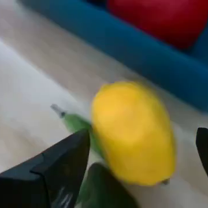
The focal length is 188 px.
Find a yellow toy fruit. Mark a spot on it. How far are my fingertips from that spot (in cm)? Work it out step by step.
Where the fingertips would meet: pixel (145, 138), depth ≈ 10.9 cm
Yellow toy fruit: pixel (132, 133), depth ≈ 9.3 cm
Ahead = object depth - fingertip depth = 9.3 - 10.9 = -1.6 cm
Right of the fingertips ≈ -0.8 cm
Down from the fingertips ≈ -0.5 cm
Distance = sqrt(ahead^2 + right^2 + down^2) = sqrt((-1.6)^2 + (-0.8)^2 + (-0.5)^2) = 1.9 cm
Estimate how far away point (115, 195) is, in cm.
12.6
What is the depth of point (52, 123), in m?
0.153
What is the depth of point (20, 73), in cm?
16.9
